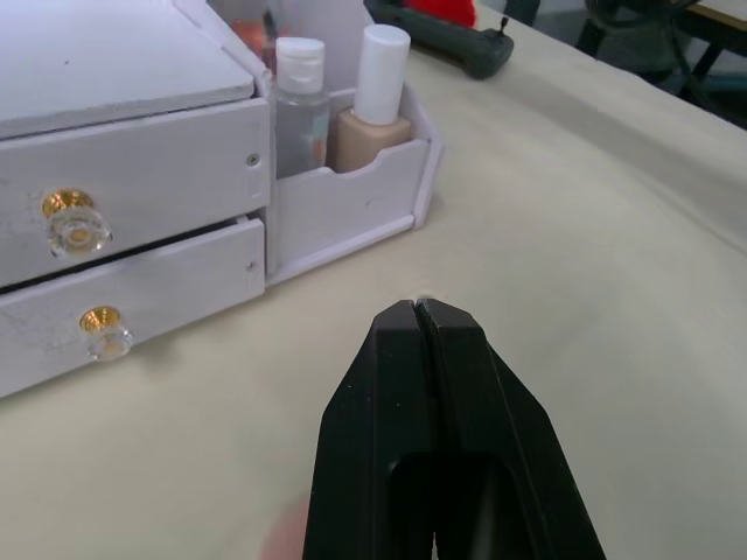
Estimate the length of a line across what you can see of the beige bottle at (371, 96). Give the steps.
Real span ≈ 7.1 cm
Edge pixels: (371, 26), (371, 161)
Span in pixels = 161 - 26 = 135 px
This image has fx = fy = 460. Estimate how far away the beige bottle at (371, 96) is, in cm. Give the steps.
Distance = focal length * real span / span in pixels = 460 * 7.1 / 135 = 24.2 cm
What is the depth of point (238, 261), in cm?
22.4
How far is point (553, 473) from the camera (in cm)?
5.8
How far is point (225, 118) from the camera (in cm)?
17.5
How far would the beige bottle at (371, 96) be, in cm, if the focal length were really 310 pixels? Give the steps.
Distance = focal length * real span / span in pixels = 310 * 7.1 / 135 = 16.3 cm
